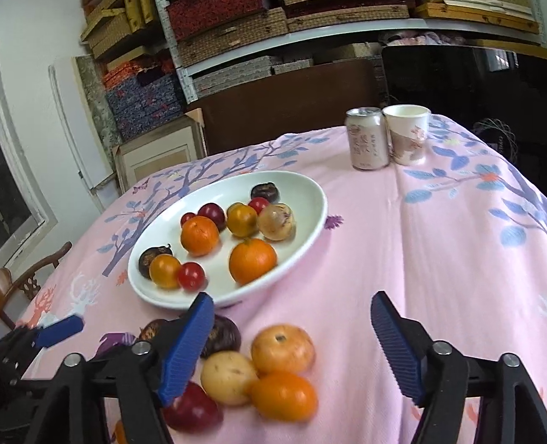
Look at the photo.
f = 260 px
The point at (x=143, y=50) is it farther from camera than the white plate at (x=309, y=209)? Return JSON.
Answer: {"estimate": true}
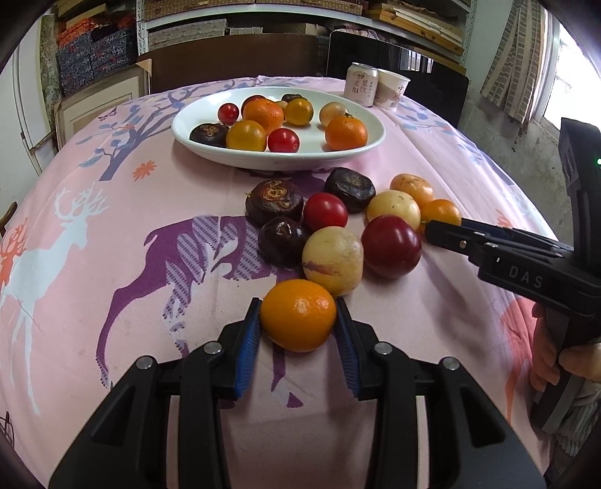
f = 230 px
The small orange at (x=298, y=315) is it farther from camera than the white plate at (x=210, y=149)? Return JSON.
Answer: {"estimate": false}
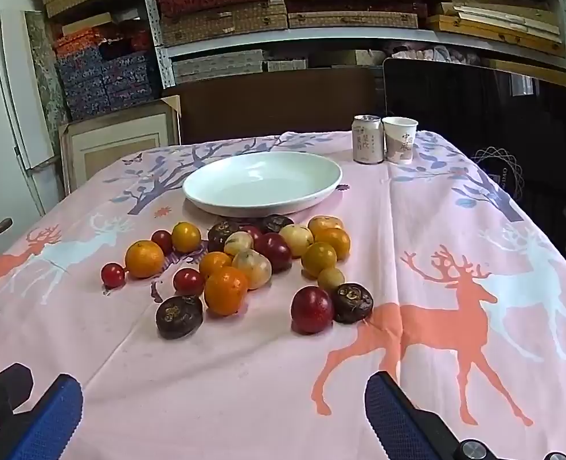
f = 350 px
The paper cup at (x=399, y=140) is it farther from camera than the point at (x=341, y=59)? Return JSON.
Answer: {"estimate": false}
